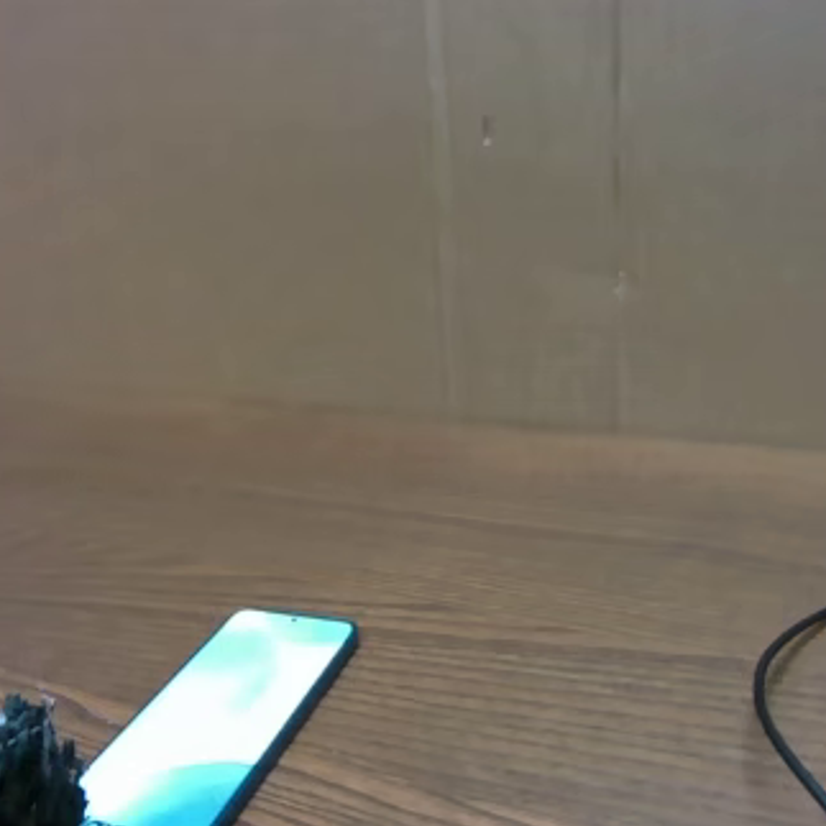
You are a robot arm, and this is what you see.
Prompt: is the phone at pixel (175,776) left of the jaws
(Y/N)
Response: Y

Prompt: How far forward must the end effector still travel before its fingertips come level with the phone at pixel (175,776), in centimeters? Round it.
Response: Something like 18 cm.

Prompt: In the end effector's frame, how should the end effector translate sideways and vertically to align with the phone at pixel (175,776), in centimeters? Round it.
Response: The gripper should go 13 cm left and 20 cm down.

